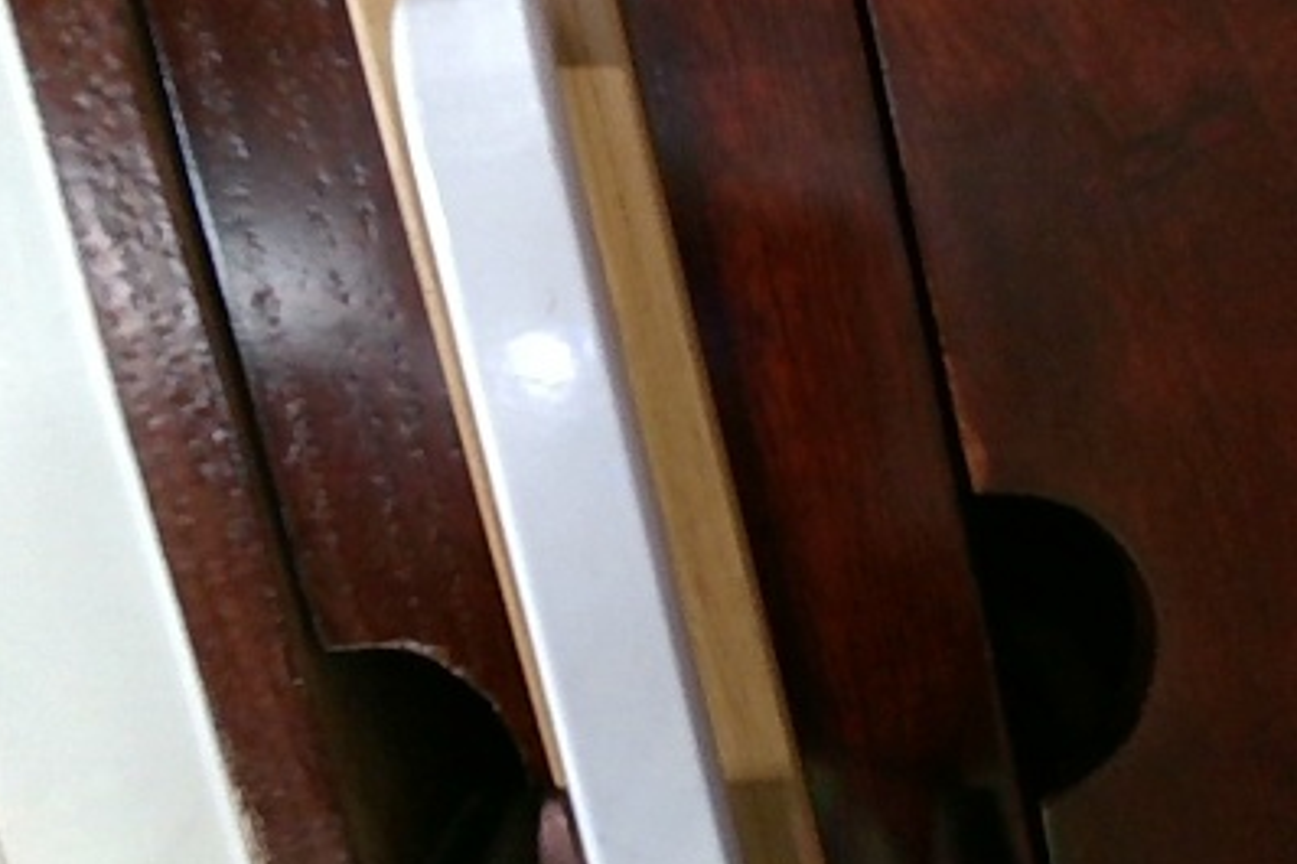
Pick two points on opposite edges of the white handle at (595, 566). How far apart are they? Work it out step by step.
Real size ≈ 1.5 cm
Edge pixels: (511, 586), (664, 550)
Size in pixels = √((664 - 511)² + (586 - 550)²) = 157 px
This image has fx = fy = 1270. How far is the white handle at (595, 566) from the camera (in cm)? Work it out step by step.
Distance = focal length · real size / size in pixels = 1270 · 1.5 / 157 = 12.1 cm
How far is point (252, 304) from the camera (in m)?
0.148
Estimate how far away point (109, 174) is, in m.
0.144
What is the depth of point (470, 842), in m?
0.139
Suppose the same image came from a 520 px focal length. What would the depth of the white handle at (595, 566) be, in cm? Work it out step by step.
Distance = focal length · real size / size in pixels = 520 · 1.5 / 157 = 5.0 cm
